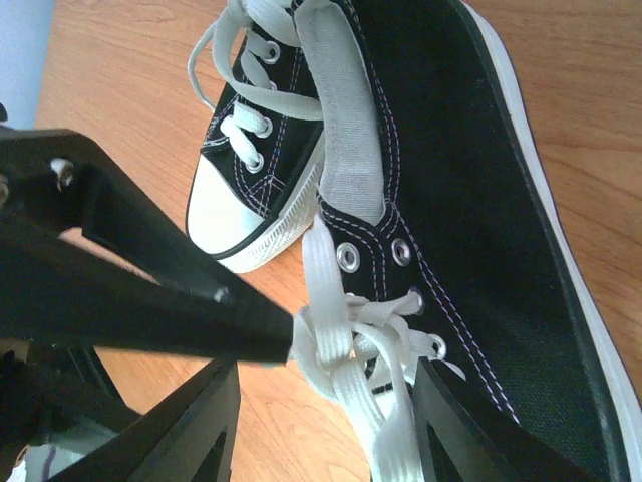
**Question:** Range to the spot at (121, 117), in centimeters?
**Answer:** 36.9 cm

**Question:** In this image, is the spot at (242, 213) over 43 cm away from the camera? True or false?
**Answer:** false

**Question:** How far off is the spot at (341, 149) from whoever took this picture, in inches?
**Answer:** 5.6 in

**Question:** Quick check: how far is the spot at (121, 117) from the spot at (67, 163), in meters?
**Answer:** 0.318 m

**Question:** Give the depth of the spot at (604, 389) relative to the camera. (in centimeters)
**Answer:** 11.0 cm

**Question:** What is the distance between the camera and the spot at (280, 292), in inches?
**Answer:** 9.0 in

